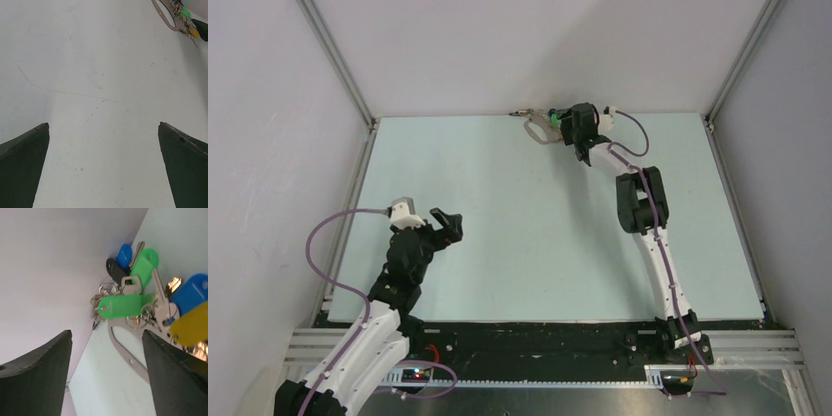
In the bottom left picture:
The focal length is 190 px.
Operator: How much extra distance from the camera does the keys at 125,305 have compared with the point at 201,243? Roughly is fine.
Robot: 6cm.
Operator: How much extra distance from the camera does the point at 122,376 have compared with the point at 183,305? Roughly is fine.
Robot: 12cm.
Operator: How much extra distance from the camera does the point at 76,406 have compared with the point at 35,287? Roughly is fine.
Robot: 40cm.
